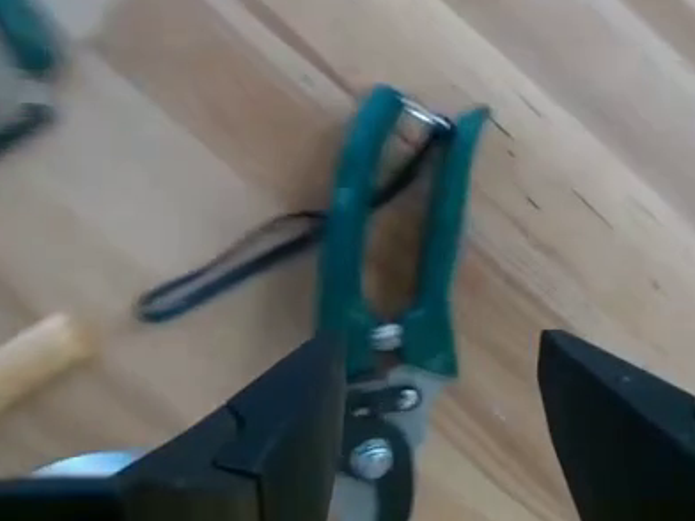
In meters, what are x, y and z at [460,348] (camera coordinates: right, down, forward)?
(0.042, 0.032, 0.208)

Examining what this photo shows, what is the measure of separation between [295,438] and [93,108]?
163 mm

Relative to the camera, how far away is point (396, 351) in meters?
0.188

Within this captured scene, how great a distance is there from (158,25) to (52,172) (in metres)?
0.060

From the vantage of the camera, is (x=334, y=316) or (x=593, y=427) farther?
(x=334, y=316)

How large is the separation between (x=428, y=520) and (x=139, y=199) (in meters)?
0.155

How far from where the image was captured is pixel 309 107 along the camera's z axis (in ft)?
0.648

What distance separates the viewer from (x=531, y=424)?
212 mm

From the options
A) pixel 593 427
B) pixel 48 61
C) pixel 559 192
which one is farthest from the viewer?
pixel 559 192

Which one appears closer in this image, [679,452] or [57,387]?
[679,452]

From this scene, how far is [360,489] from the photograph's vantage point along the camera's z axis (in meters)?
0.192

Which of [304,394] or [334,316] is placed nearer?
[304,394]

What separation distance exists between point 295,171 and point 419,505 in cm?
13.1

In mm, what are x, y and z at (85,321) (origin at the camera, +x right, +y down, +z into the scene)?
(-88, 21, 201)

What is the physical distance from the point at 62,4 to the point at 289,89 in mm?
77

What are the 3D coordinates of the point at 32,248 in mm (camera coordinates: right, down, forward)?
(-104, -4, 198)

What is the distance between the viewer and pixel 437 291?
0.613 feet

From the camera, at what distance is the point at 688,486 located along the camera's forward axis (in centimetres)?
5.8

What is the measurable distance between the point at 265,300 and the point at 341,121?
6.8cm

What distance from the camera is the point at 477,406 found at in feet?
0.691

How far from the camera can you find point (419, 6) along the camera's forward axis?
0.196m

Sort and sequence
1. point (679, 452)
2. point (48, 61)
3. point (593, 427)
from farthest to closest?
point (48, 61) → point (593, 427) → point (679, 452)

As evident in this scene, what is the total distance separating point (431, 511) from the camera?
213mm
